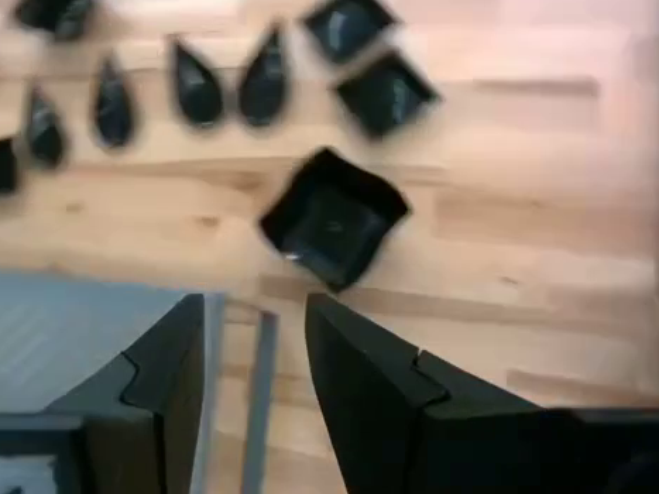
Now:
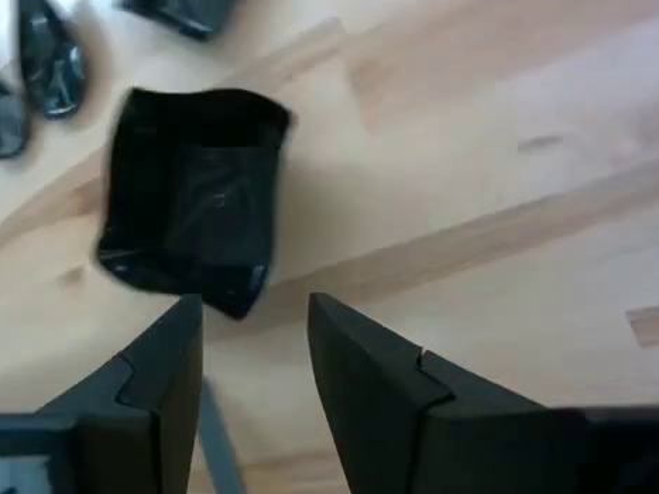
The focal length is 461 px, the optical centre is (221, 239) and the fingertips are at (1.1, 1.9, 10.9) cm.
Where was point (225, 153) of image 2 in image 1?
[350, 202]
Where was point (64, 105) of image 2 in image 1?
[255, 117]
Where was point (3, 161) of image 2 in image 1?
[190, 125]
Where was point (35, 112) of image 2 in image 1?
[232, 109]
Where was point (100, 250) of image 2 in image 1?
[266, 221]
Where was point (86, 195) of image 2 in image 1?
[245, 179]
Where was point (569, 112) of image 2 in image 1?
[527, 273]
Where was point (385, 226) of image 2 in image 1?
[419, 284]
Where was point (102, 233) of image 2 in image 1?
[265, 213]
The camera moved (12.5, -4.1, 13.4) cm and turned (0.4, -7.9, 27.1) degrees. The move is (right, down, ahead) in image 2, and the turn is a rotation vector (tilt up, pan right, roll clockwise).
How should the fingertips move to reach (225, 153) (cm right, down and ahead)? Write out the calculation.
Same point in image 1: (350, 202)
Lens distortion: small
Without the rotation = (350, 202) rotated by (-0.4, 7.9, -27.1) degrees = (387, 131)
Shift in x = 387 - 225 = 162 px
Pixels from centre = 387 - 221 = 166 px
Depth = (focal length · move right - pixels from centre · move ahead) / shift = (461 · 12.5 - 166 · 13.4) / 162 = (5762.5 - 2224.4) / 162 = 3538.1 / 162 = 21.8 cm
Right of the camera = (x - centre x) · depth / focal length = (225 - 221) · 21.8 / 461 = 0.2 cm
Down from the camera = (y - centre y) · depth / focal length = (153 - 239) · 21.8 / 461 = -4.1 cm
From the fingertips = (right, down, depth) - fingertips = (0.2, -4.1, 21.8) - (1.1, 1.9, 10.9) = (-0.9, -6.0, 10.9) cm
Between the fingers? no
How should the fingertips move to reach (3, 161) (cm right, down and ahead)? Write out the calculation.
Same point in image 1: (190, 125)
Lens distortion: small
Without the rotation = (190, 125) rotated by (-0.4, 7.9, -27.1) degrees = (204, 141)
Shift in x = 204 - 3 = 201 px
Pixels from centre = 204 - 221 = -17 px
Depth = (focal length · move right - pixels from centre · move ahead) / shift = (461 · 12.5 - (-17) · 13.4) / 201 = (5762.5 - (-227.8)) / 201 = 5990.3 / 201 = 29.8 cm
Right of the camera = (x - centre x) · depth / focal length = (3 - 221) · 29.8 / 461 = -14.1 cm
Down from the camera = (y - centre y) · depth / focal length = (161 - 239) · 29.8 / 461 = -5.0 cm
From the fingertips = (right, down, depth) - fingertips = (-14.1, -5.0, 29.8) - (1.1, 1.9, 10.9) = (-15.2, -6.9, 18.9) cm
Between the fingers? no
